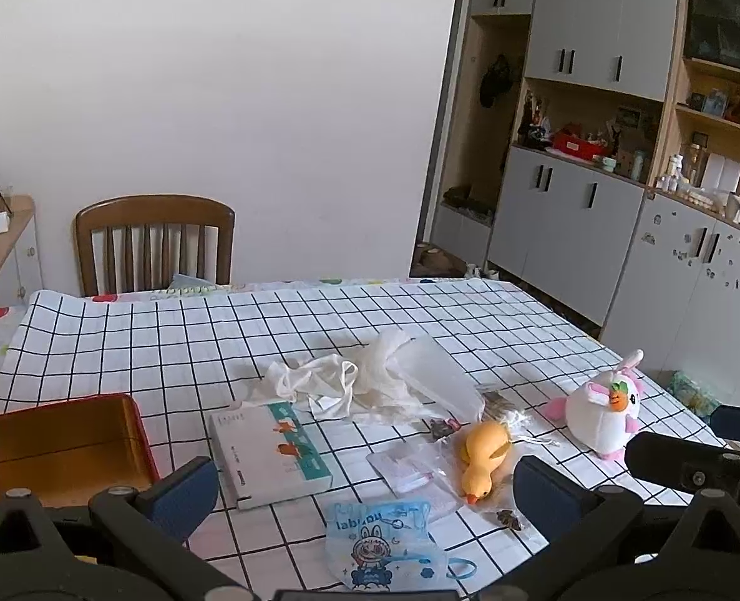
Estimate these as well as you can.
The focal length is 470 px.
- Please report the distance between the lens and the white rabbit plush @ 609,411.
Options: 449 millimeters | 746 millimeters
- 449 millimeters
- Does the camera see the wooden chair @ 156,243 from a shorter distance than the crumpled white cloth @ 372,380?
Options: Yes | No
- No
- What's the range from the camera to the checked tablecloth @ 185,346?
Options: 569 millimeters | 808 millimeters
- 569 millimeters
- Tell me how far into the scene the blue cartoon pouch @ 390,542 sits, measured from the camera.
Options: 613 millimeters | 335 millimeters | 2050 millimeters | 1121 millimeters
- 335 millimeters
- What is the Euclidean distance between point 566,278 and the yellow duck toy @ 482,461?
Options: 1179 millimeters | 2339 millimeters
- 2339 millimeters
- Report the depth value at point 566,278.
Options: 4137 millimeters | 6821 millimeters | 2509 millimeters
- 2509 millimeters
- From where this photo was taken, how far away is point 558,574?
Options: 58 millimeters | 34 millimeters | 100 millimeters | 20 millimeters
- 58 millimeters
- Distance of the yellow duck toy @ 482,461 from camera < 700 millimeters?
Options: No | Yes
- Yes
